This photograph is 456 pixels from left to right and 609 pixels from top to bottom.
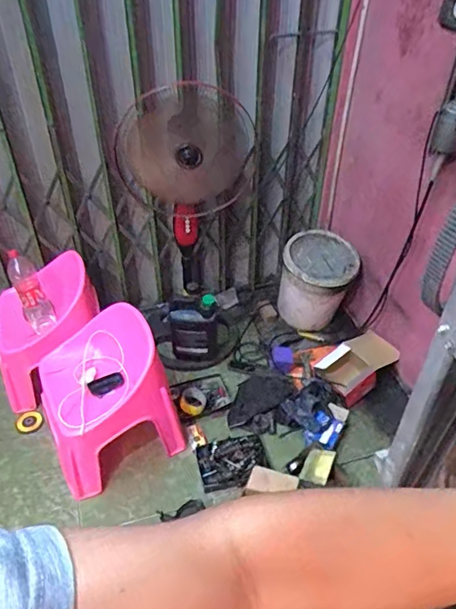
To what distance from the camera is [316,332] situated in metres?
1.947

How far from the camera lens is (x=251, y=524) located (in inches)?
11.32

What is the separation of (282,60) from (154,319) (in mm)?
1087

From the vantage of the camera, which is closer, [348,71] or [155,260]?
[348,71]

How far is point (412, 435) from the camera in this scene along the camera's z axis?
0.641 meters

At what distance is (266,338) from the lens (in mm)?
1924

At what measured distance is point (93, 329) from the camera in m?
1.557

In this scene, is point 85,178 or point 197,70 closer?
point 197,70

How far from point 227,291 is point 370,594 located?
188.4 cm

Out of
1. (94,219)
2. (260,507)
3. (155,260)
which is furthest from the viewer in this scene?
(155,260)

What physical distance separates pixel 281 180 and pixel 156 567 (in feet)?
5.645

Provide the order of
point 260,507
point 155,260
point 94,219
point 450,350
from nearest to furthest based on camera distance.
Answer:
1. point 260,507
2. point 450,350
3. point 94,219
4. point 155,260

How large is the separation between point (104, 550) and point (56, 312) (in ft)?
4.953

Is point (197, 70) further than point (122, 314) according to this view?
No

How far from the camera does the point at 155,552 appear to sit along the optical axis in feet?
0.854

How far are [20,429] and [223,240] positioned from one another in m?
1.025

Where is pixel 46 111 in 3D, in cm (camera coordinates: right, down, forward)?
(-48.9, -51.9, 129.5)

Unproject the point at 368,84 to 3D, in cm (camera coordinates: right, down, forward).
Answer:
(45.8, -71.7, 157.1)

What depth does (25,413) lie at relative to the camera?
5.445 ft

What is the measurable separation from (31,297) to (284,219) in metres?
1.034

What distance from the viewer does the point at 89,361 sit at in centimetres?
154.4

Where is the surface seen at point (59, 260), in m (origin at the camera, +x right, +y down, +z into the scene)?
(-0.584, -0.151, 1.665)

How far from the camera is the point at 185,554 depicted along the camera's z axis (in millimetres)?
266
